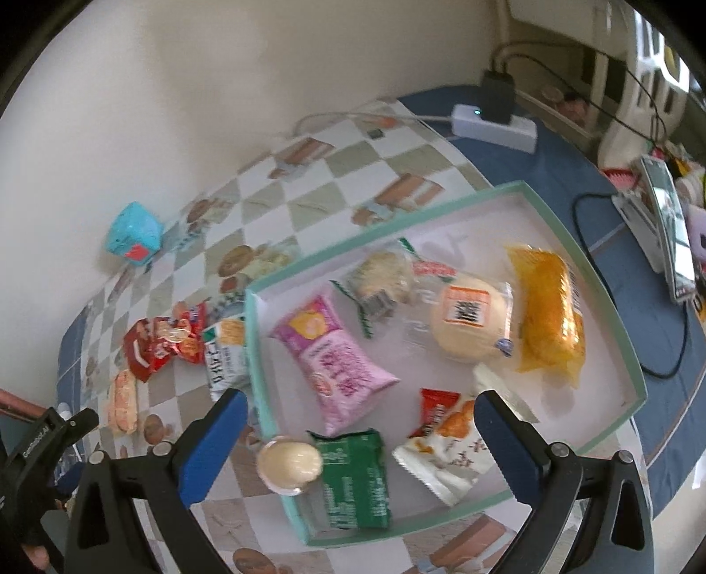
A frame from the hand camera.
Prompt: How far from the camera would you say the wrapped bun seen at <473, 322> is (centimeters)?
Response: about 15.8 centimeters

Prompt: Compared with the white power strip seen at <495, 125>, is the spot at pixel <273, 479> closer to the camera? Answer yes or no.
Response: yes

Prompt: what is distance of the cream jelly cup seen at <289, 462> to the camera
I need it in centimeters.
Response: about 14.7 centimeters

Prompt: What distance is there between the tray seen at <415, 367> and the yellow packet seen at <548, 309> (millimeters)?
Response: about 110 millimeters

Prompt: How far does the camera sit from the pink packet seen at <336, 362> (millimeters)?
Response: about 180 millimeters

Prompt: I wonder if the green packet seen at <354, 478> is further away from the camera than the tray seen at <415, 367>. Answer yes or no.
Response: no

